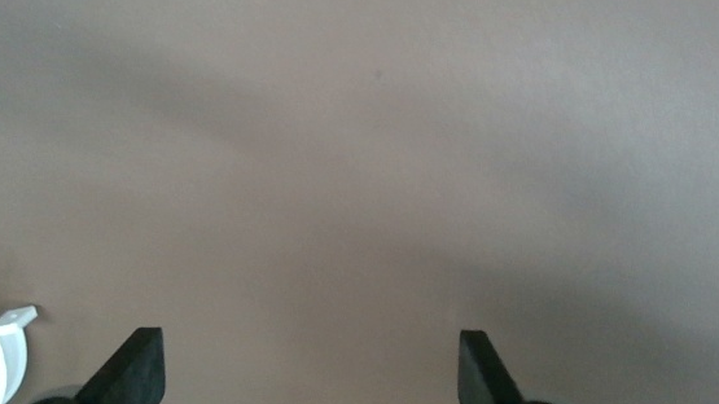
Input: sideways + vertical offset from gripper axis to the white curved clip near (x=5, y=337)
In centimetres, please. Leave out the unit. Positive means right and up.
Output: [-23.3, -7.7]
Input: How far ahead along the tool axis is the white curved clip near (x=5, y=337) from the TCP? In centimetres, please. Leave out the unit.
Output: 18.8
